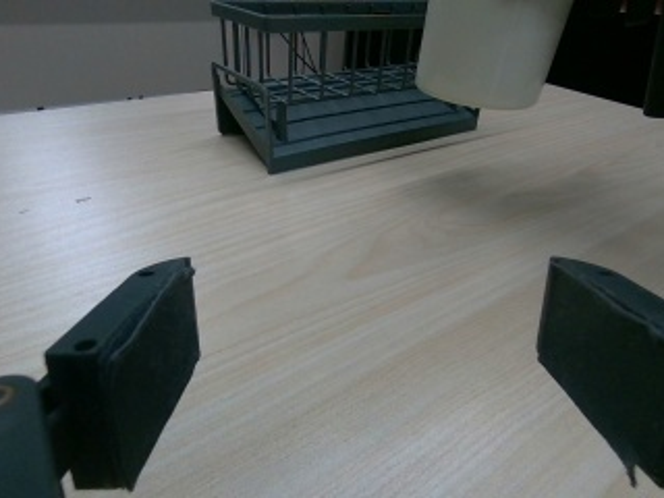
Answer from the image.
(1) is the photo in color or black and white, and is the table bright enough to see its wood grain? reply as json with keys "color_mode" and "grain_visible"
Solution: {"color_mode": "color", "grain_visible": true}
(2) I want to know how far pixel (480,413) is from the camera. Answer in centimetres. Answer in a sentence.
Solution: I'd estimate 17.3 cm.
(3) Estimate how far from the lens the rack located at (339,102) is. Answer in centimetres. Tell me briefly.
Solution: About 40.2 cm.
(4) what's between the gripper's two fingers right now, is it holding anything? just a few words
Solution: nothing, the gripper's open and empty
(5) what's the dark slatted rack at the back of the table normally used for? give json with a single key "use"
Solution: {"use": "holding dishes while they drain and dry"}
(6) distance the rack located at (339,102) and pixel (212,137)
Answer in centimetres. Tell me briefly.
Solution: 11.6 cm
